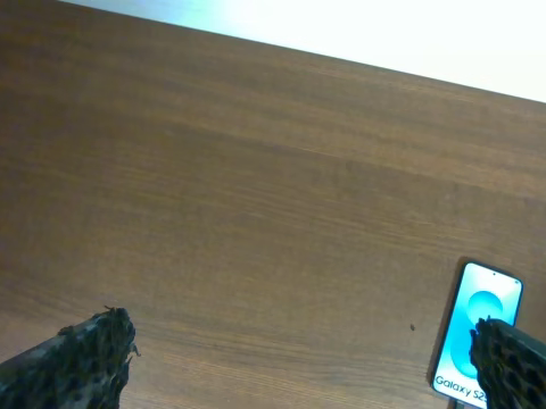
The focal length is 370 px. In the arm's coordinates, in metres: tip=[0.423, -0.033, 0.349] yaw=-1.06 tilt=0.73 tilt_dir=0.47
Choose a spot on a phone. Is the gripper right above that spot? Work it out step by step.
Phone: pixel (487, 297)
Going straight down, the gripper lands at: (295, 313)
Gap right in the picture ≈ 0.234 m
Gap up in the picture ≈ 0.021 m
Picture right, in the arm's axes = (cos(yaw), sin(yaw)) = (cos(-1.06), sin(-1.06)) = (0.489, -0.872)
Picture up, in the arm's axes = (-sin(yaw), cos(yaw)) = (0.872, 0.489)
Move = gap right · picture right + gap up · picture up = 0.234 · (0.489, -0.872) + 0.021 · (0.872, 0.489) = (0.133, -0.194) m
New position = tip + move = (0.423, -0.033) + (0.133, -0.194) = (0.556, -0.227) m
Length of the move = √(0.133² + (-0.194)²) = 0.235 m
Lined up (within 0.02 m)? 0.235 ≥ 0.02, so no
